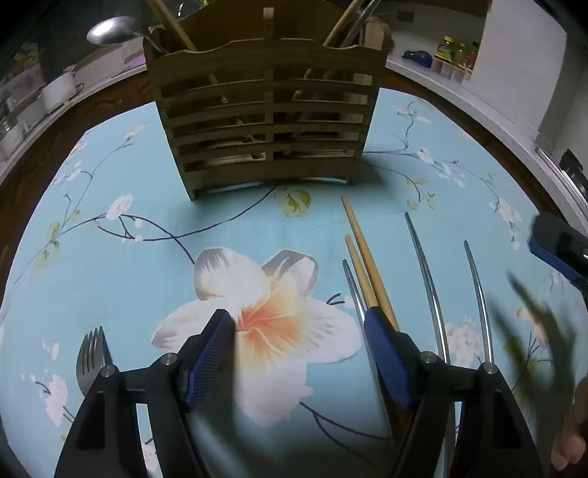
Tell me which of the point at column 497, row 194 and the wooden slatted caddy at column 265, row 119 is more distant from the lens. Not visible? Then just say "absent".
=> Between the point at column 497, row 194 and the wooden slatted caddy at column 265, row 119, the object deeper in the scene is the point at column 497, row 194.
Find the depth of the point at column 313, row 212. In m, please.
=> From the viewpoint of this photo, the point at column 313, row 212 is 0.175 meters away.
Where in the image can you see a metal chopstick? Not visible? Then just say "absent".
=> column 352, row 282
